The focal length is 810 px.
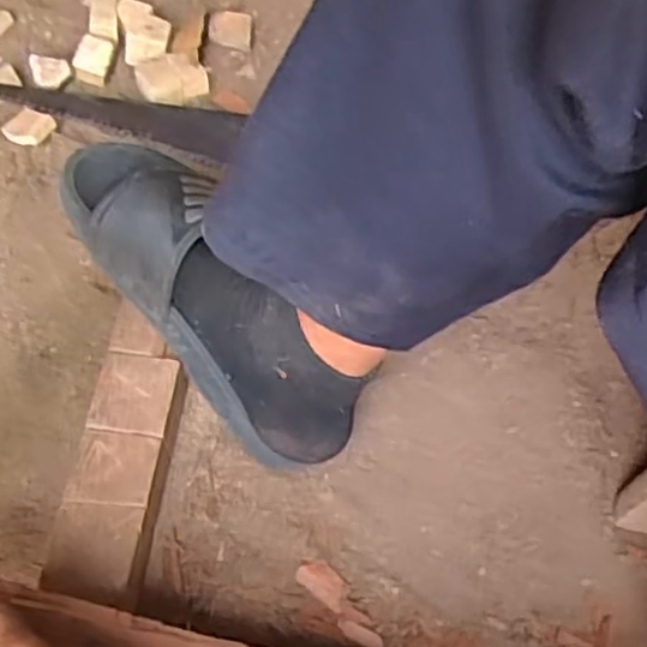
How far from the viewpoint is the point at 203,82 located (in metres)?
0.76

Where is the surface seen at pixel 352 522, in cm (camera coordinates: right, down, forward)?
(1.9, 13.1, 52.9)

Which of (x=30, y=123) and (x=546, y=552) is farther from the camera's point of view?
(x=30, y=123)

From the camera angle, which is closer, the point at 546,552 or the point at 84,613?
the point at 84,613

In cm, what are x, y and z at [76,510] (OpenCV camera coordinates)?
(-14.7, 11.1, 48.3)

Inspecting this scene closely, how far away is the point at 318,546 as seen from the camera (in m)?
0.51

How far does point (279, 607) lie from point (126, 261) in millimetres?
242

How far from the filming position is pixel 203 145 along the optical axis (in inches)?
28.22

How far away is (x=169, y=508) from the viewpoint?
52.9cm

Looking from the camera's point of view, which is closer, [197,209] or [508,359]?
[197,209]

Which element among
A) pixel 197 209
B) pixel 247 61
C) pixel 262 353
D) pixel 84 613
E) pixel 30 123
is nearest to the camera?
pixel 84 613

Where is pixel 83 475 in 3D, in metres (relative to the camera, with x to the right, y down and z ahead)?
(-0.147, 0.093, 0.498)

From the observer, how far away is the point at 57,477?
53.6cm

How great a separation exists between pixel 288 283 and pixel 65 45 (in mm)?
524

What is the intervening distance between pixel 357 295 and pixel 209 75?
0.48 metres

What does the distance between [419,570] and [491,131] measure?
0.34m

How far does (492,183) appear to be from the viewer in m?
0.27

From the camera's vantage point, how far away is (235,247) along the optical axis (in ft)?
1.24

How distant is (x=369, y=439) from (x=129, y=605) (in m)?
0.19

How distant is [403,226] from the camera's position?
0.31 m

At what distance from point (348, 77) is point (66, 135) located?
494mm

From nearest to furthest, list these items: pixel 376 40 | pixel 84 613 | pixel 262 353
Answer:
1. pixel 376 40
2. pixel 84 613
3. pixel 262 353

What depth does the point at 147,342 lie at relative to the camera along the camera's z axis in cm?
55.4
